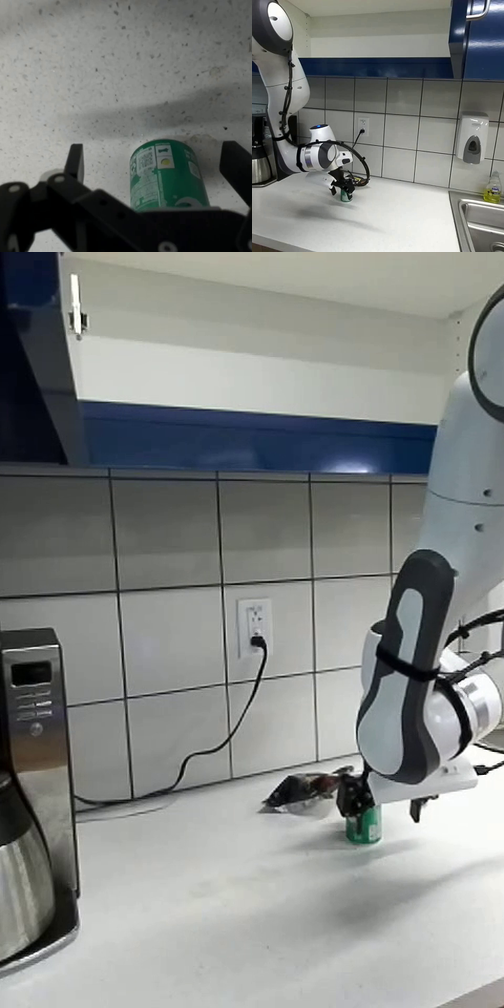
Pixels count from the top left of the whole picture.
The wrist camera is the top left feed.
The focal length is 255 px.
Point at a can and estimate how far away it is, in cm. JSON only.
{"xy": [168, 174], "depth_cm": 18.3}
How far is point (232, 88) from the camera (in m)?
0.180
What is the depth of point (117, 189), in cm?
26.1
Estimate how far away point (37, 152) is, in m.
0.234
